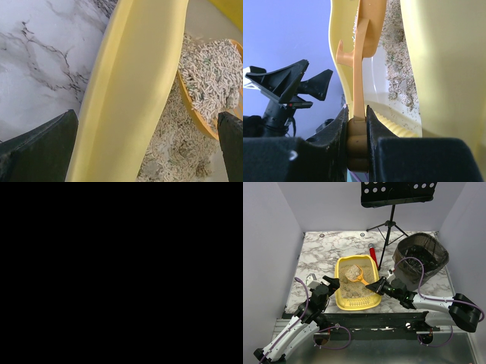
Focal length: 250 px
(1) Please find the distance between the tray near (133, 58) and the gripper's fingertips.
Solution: Approximately 0.085 m.
